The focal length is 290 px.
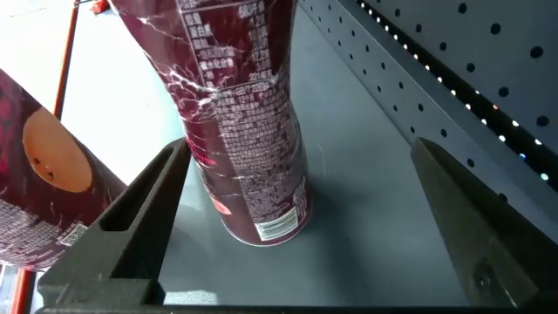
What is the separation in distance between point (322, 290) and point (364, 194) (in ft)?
0.242

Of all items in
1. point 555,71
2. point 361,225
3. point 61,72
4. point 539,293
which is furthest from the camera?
point 61,72

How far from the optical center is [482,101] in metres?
0.176

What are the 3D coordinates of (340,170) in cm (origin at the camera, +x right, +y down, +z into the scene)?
(5.0, 1.1, 22.4)

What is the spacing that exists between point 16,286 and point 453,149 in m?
0.305

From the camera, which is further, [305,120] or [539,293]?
[305,120]

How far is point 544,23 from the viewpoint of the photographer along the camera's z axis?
0.446 feet

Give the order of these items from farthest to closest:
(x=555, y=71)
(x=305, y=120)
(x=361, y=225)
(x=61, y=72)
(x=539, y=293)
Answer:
(x=61, y=72) → (x=305, y=120) → (x=361, y=225) → (x=555, y=71) → (x=539, y=293)

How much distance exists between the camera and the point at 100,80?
32.5cm

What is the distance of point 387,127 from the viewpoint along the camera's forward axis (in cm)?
24.3

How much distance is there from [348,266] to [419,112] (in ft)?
0.392

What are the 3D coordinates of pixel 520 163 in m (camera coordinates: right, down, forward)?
(0.132, 0.004, 0.153)

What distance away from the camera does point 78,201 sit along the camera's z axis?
145 mm

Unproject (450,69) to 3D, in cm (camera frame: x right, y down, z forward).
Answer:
(11.8, -5.9, 19.2)

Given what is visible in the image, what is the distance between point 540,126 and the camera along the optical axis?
0.150 m

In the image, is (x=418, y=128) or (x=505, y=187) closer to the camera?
(x=505, y=187)

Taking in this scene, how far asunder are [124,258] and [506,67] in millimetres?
203

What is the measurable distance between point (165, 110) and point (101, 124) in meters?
0.067

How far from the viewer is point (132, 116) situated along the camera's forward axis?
28.7 cm

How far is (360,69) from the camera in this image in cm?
27.1

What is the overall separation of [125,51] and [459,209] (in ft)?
1.267

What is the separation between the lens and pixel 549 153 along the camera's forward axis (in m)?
0.149

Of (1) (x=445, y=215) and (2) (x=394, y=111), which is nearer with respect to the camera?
(1) (x=445, y=215)
